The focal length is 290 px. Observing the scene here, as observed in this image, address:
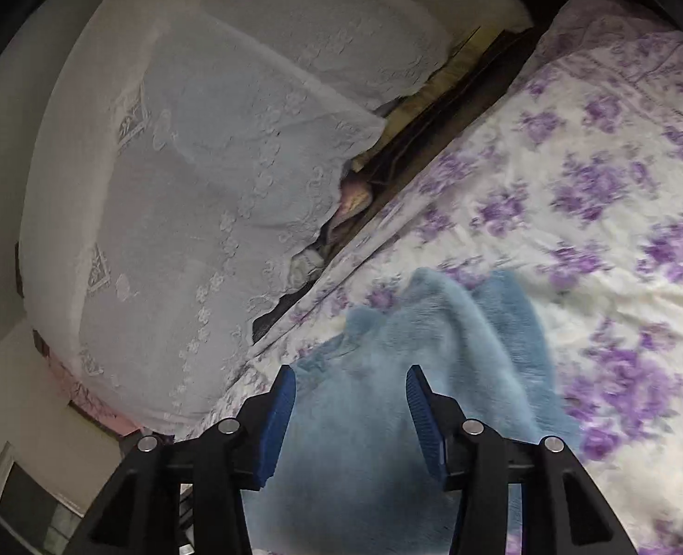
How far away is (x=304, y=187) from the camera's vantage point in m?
0.494

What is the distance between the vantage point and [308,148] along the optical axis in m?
0.453

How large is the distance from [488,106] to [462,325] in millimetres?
423

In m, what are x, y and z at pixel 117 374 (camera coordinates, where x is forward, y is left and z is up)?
(0.764, 0.844, -0.340)

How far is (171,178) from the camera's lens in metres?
0.509

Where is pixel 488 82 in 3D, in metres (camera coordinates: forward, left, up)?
(0.366, -0.255, 0.354)

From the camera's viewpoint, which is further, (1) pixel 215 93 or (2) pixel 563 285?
(1) pixel 215 93

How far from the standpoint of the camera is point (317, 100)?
0.396m

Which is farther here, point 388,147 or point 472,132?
point 388,147

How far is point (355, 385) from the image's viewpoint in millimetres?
229

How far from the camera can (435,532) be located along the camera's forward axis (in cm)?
9.6

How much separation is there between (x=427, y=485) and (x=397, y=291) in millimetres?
192

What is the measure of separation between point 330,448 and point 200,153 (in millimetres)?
546

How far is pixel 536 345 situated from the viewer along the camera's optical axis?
0.125m

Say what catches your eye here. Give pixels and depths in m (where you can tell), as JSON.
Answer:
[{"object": "garment", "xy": [396, 402], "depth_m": 0.183}, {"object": "sheet", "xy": [604, 193]}]

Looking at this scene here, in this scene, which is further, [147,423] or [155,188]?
[147,423]

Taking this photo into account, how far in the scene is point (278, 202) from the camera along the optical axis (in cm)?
51.2

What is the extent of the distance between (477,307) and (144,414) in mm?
1267
